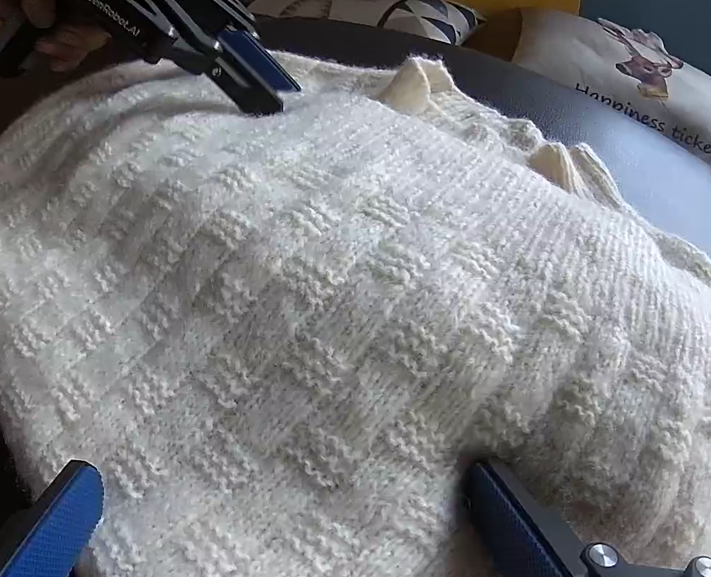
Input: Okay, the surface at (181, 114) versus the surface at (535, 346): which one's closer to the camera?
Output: It looks like the surface at (535, 346) is nearer.
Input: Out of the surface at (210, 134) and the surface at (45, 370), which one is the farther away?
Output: Farther: the surface at (210, 134)
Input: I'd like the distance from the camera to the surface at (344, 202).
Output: Roughly 14.0 centimeters from the viewpoint.
